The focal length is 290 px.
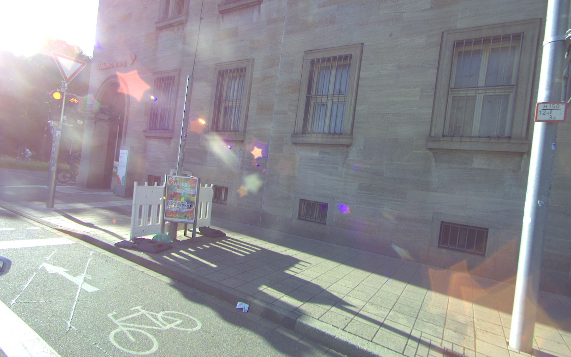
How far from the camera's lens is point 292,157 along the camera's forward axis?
797 centimetres

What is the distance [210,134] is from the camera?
9466 mm

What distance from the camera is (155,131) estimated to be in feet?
35.8

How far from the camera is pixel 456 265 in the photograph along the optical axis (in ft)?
19.1

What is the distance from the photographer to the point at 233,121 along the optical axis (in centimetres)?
949

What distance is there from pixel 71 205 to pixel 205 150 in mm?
4387

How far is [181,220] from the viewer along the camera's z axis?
5787 millimetres

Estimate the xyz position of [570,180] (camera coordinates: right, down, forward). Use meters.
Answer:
(4.86, -0.10, 5.02)

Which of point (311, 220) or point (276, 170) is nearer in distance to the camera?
point (311, 220)

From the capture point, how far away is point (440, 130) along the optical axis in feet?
20.1

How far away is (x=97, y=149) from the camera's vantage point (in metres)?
13.8

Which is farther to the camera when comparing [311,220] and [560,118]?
[311,220]

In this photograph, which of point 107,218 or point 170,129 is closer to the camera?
point 107,218

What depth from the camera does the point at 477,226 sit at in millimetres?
5706

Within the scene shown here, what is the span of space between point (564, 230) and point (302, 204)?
5159mm

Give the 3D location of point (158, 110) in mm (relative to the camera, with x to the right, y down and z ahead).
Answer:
(-4850, -2753, 11109)

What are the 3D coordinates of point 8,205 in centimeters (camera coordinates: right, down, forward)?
(-784, 52, 828)

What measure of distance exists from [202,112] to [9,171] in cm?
1672

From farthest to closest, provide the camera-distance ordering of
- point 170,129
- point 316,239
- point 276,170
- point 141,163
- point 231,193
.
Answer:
1. point 141,163
2. point 170,129
3. point 231,193
4. point 276,170
5. point 316,239

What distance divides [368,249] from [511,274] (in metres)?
2.65

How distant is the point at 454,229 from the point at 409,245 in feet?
3.06

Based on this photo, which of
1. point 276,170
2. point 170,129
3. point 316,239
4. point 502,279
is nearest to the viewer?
point 502,279

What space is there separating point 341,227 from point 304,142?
2.31 m
